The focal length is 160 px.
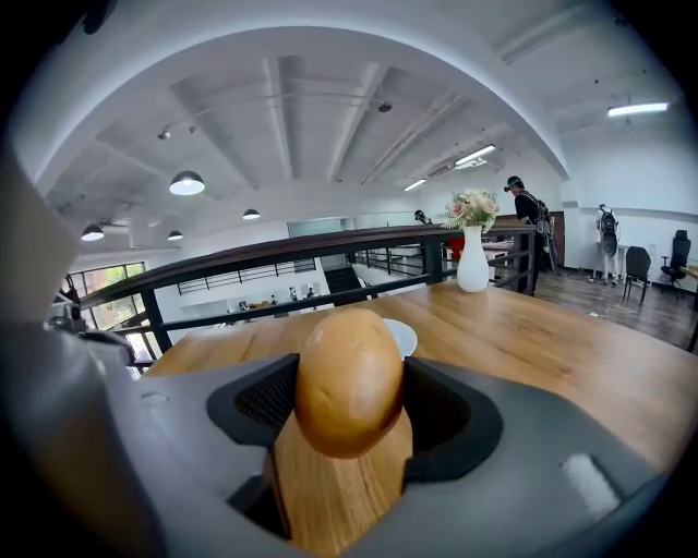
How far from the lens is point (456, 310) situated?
38.0cm

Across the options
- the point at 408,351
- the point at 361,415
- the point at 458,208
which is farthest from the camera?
the point at 458,208

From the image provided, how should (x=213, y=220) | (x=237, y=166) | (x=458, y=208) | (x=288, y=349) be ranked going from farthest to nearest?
1. (x=213, y=220)
2. (x=237, y=166)
3. (x=458, y=208)
4. (x=288, y=349)

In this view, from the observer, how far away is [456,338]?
0.274 meters

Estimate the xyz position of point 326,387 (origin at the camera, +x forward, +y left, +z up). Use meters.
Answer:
(0.068, 0.012, -0.053)

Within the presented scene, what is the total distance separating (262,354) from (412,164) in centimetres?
586.2

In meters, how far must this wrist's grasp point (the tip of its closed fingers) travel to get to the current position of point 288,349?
0.266

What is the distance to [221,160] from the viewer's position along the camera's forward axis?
9.448 ft

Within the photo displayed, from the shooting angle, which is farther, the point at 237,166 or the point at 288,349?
the point at 237,166

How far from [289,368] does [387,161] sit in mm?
5469

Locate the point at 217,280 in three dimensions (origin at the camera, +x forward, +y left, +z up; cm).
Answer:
(513.6, 498.5, -22.8)

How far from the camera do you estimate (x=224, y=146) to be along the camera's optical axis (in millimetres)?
2557

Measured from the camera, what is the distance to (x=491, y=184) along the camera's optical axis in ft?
10.407

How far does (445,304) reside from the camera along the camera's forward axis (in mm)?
422

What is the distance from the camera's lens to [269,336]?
375mm

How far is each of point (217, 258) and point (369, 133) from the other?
13.907 feet

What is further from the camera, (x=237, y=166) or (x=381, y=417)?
(x=237, y=166)

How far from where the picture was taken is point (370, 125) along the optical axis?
110.61 inches

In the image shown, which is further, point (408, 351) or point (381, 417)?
point (408, 351)

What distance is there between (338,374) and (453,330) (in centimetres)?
32.4

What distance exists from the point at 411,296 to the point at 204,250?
6986 mm

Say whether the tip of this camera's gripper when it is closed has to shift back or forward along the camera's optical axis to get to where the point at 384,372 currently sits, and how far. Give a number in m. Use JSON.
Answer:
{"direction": "back", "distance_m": 0.033}

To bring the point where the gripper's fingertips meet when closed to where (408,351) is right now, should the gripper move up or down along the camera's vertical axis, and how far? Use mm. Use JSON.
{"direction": "down", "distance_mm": 78}

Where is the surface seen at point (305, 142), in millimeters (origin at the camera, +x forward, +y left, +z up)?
(3307, 1115, 3236)

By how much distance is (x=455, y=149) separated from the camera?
322.3 centimetres

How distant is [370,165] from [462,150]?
2.776 m

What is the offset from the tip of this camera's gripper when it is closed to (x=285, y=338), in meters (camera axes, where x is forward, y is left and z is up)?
(0.256, 0.152, -0.100)
